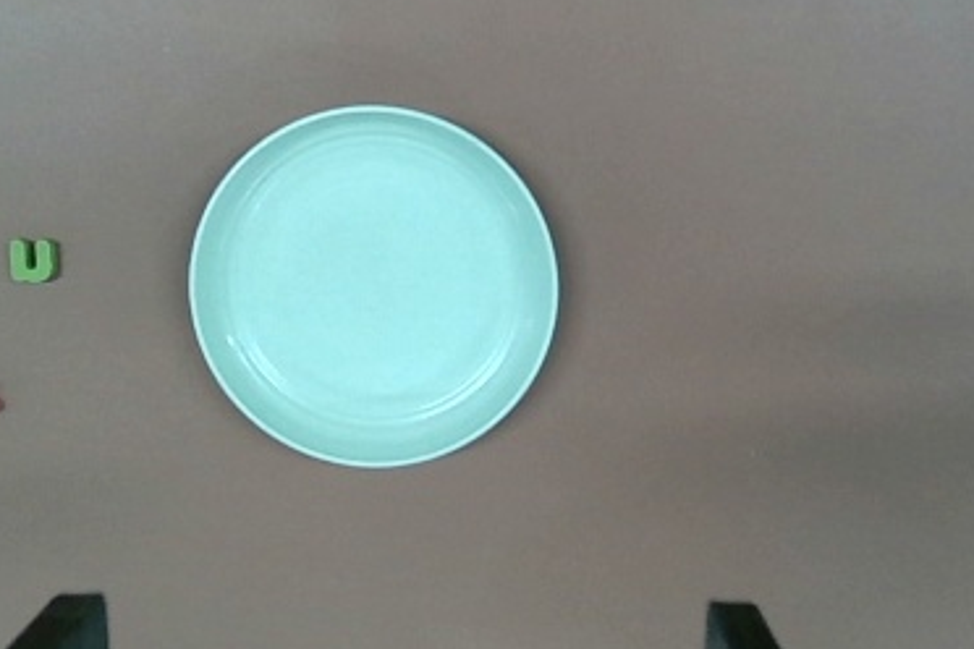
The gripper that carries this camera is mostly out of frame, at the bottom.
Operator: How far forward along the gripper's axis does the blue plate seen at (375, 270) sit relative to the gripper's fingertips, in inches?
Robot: about 16.0 inches
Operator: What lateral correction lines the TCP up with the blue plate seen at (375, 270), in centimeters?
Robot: left: 4.5 centimeters
